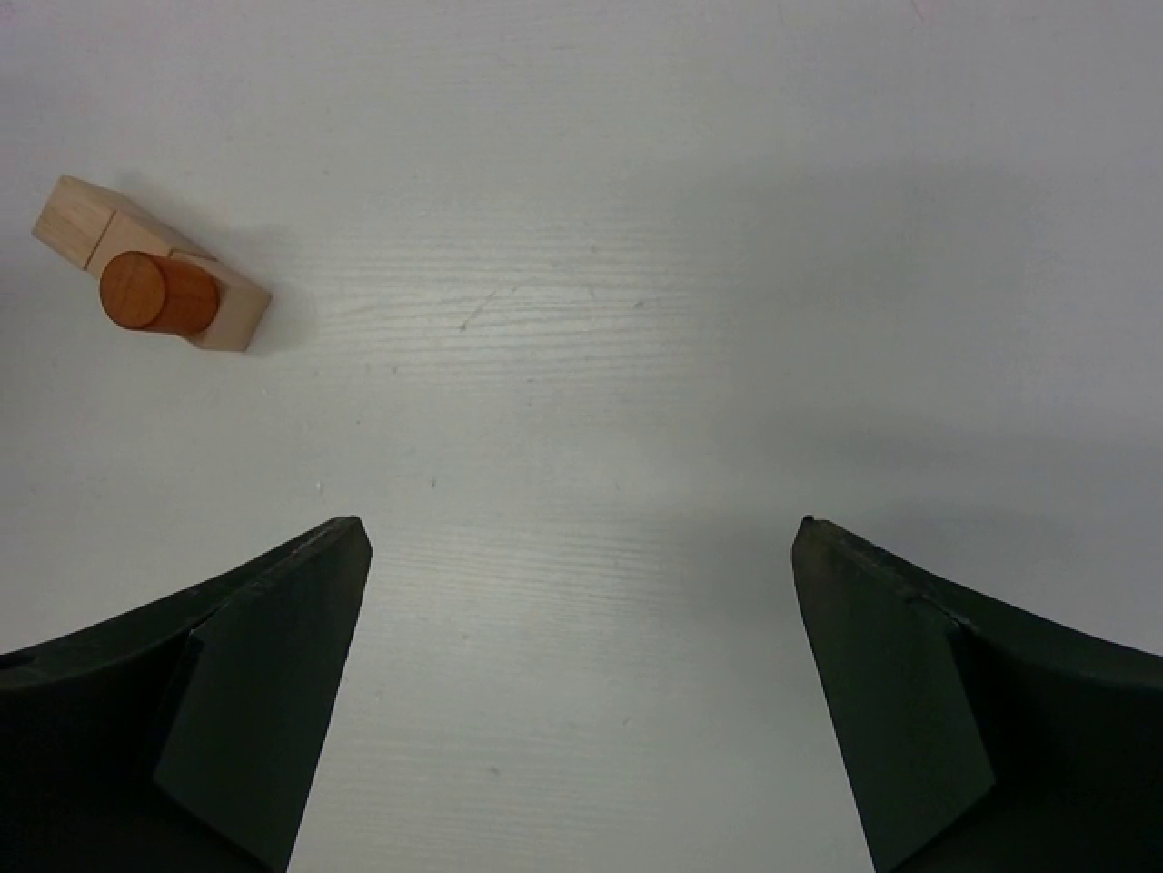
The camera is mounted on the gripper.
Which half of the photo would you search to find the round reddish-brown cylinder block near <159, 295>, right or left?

Left

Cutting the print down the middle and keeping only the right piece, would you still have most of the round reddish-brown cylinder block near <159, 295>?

No

